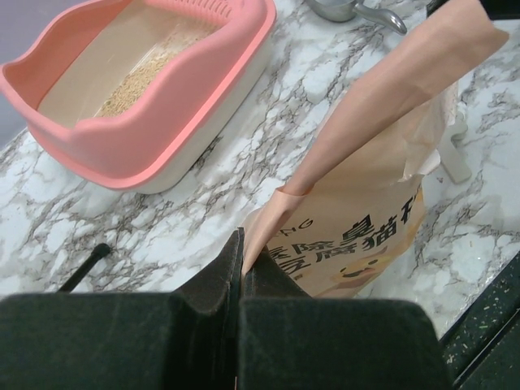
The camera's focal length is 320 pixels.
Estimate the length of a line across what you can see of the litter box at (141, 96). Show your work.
Real size ≈ 30.8 cm
Edge pixels: (6, 96), (245, 96)
Size in pixels = 245 − 6 = 239 px
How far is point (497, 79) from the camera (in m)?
0.414
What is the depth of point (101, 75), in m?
0.544
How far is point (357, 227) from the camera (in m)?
0.160
